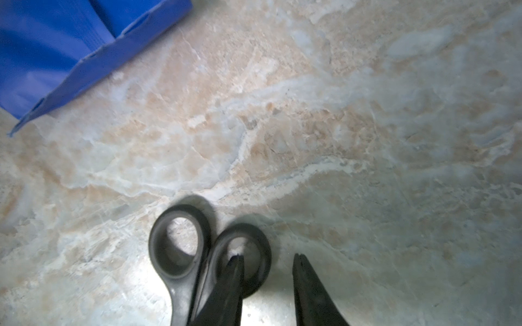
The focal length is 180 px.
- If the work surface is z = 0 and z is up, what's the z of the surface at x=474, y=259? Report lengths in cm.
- approx. 0.0 cm
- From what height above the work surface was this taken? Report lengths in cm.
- approx. 10.0 cm
